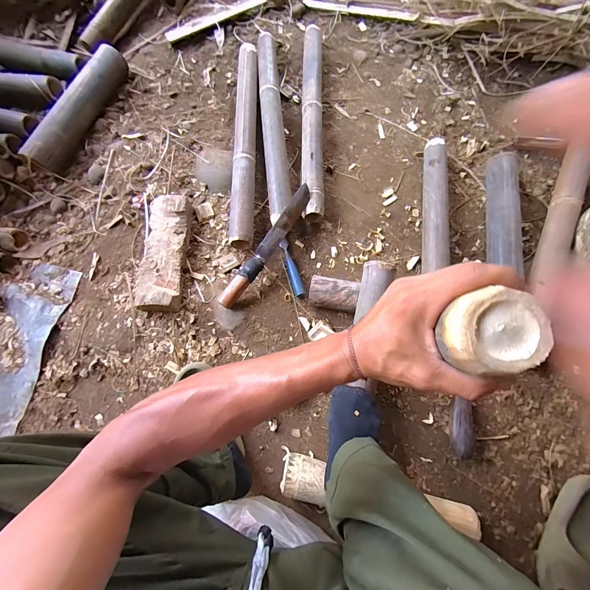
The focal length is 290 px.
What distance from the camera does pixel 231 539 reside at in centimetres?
38.3

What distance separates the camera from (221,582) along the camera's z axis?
1.093 ft

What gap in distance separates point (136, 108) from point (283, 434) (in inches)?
39.91

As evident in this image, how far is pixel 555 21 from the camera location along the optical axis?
75.8cm

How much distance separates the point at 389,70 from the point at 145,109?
0.741m

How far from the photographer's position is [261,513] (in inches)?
20.42

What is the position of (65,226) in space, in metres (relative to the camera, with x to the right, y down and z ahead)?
(-0.613, -0.181, 0.765)

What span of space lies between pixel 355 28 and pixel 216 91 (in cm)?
48.4

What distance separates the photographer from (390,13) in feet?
2.988

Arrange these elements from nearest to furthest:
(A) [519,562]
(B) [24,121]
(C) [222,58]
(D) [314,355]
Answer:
(D) [314,355], (A) [519,562], (B) [24,121], (C) [222,58]

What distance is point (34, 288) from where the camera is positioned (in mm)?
712

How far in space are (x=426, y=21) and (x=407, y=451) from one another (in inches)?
46.37

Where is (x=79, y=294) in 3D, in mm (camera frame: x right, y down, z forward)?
(-532, -1, 709)

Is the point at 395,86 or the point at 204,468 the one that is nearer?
the point at 204,468

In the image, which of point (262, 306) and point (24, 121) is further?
point (24, 121)

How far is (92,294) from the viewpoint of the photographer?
0.706m

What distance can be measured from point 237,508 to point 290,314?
1.280 ft

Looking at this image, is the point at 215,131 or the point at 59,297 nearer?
the point at 59,297

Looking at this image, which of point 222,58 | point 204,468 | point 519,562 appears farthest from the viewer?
point 222,58

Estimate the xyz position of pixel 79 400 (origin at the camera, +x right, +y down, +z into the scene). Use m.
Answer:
(-0.496, 0.243, 0.660)

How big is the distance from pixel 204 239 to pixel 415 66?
0.790 metres

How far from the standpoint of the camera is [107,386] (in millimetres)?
667

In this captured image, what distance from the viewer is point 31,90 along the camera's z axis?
2.840 ft
